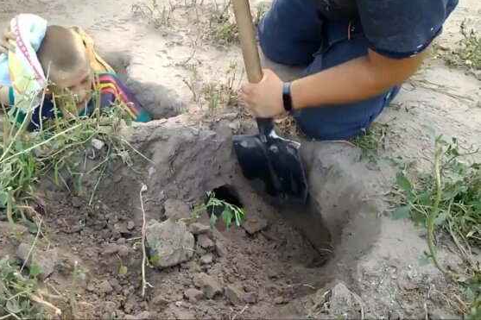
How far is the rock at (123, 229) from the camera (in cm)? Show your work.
Endpoints: (114, 229), (130, 230)
Real size ≈ 4.9 cm
Size in pixels = √((130 − 114)² + (230 − 229)²) = 16 px
Focal length ≈ 640 px
Depth = focal length × real size ÷ size in pixels = 640 × 4.9 ÷ 16 = 196.0 cm
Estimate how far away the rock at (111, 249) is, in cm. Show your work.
Endpoints: (102, 249), (118, 249)
Real size ≈ 4.6 cm
Size in pixels = 118 − 102 = 16 px
Depth = focal length × real size ÷ size in pixels = 640 × 4.6 ÷ 16 = 184.0 cm
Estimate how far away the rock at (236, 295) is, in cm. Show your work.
Endpoints: (233, 284), (233, 304)
Real size ≈ 5.4 cm
Size in pixels = 304 − 284 = 20 px
Depth = focal length × real size ÷ size in pixels = 640 × 5.4 ÷ 20 = 172.8 cm
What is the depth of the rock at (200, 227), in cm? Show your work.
Endpoints: (188, 229), (210, 226)
Real size ≈ 6.2 cm
Size in pixels = √((210 − 188)² + (229 − 226)²) = 22 px
Depth = focal length × real size ÷ size in pixels = 640 × 6.2 ÷ 22 = 180.4 cm
